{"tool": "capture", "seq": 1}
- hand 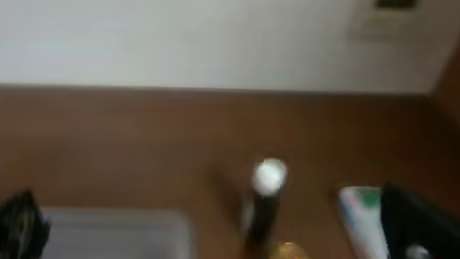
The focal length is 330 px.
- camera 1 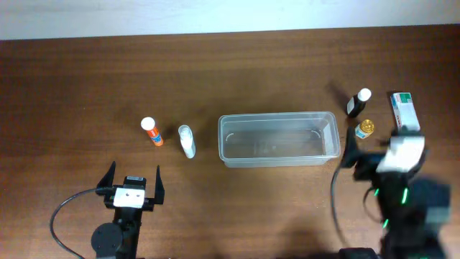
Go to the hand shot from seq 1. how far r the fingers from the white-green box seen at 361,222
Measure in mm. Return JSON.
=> {"answer_mm": 414}
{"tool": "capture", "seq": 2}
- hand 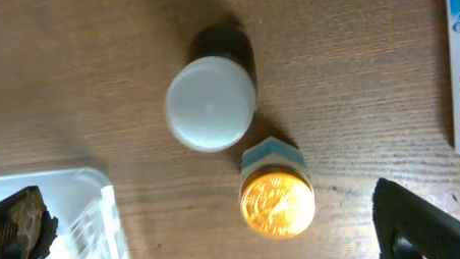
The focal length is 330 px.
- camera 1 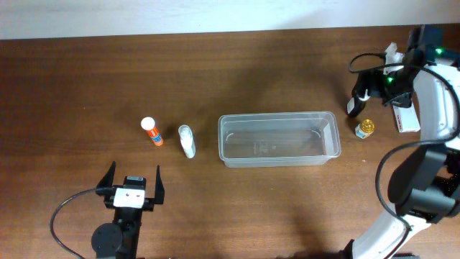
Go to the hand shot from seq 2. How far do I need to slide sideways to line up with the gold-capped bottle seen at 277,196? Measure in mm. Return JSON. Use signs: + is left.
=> {"left_mm": -44}
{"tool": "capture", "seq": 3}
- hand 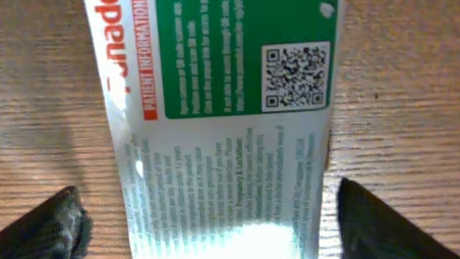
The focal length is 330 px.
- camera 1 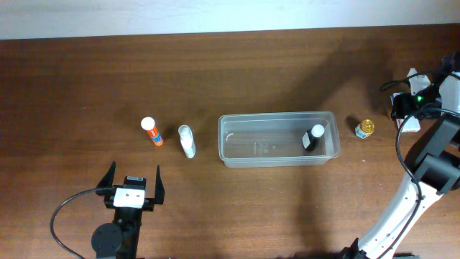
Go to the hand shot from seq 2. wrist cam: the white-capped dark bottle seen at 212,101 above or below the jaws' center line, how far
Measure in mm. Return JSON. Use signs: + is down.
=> {"down_mm": -19}
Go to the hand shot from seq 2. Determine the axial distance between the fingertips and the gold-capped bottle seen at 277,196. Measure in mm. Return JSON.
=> {"answer_mm": 65}
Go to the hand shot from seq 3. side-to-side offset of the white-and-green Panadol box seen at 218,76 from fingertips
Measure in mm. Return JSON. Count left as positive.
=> {"left_mm": -5}
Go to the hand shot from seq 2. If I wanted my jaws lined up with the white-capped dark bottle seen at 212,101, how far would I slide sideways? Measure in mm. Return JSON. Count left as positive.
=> {"left_mm": -6}
